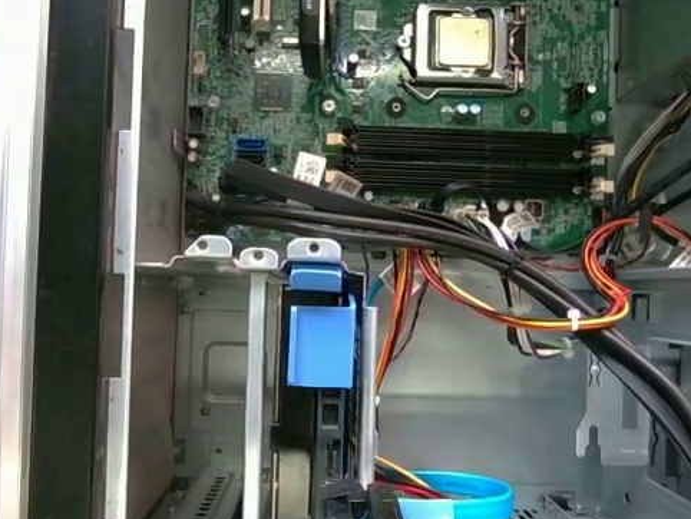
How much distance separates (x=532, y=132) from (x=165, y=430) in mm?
265

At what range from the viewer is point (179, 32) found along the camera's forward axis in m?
0.31

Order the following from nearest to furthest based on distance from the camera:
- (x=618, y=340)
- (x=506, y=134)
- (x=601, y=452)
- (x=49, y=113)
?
(x=49, y=113)
(x=618, y=340)
(x=601, y=452)
(x=506, y=134)

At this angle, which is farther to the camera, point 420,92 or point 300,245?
point 420,92

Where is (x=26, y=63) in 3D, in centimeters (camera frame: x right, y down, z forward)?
(-19.5, -11.9, 34.1)

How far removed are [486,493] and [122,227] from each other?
0.17 m

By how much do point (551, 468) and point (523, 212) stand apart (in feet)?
0.51

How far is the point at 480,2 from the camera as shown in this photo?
33.7cm

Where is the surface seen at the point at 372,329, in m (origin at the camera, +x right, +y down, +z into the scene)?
(0.009, 0.024, 0.193)

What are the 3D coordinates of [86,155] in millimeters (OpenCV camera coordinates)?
(-76, -31, 165)

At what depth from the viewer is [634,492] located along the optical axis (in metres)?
0.30

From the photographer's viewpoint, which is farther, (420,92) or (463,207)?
(420,92)

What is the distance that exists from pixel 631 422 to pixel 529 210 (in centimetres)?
12.3

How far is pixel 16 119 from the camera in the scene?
338 mm

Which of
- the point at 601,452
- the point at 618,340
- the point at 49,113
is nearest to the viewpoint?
the point at 49,113

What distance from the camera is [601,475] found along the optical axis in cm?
32.9

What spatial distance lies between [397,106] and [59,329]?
0.23 metres

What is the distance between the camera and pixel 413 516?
0.594ft

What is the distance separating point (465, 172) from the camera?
324 mm

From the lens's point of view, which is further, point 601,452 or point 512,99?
point 512,99

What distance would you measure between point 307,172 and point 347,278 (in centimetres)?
8.3

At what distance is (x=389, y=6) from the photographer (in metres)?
0.34

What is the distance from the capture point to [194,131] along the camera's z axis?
0.32 meters
